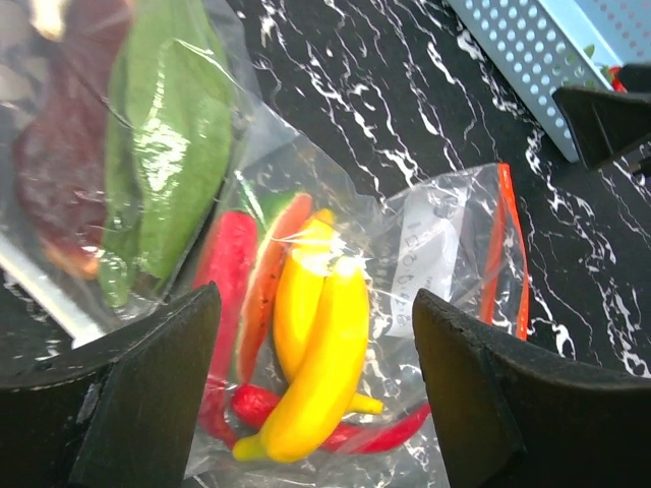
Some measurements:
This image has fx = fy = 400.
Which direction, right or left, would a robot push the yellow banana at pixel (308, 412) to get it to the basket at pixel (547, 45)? right
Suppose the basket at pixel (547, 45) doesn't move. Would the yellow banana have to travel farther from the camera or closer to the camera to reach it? farther
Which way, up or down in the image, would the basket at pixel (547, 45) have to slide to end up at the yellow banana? down
